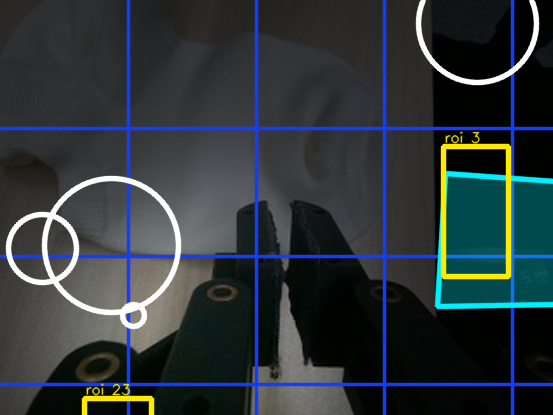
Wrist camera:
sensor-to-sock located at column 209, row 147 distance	13.6 centimetres.
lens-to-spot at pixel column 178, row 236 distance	12.5 centimetres.
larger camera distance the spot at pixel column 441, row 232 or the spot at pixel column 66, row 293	The spot at pixel column 441, row 232.
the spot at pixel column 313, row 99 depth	13.7 centimetres.
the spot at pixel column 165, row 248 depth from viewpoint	12.3 centimetres.
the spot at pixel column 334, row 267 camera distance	7.5 centimetres.
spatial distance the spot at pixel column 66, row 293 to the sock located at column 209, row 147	6.8 centimetres.
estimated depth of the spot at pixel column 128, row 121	13.4 centimetres.
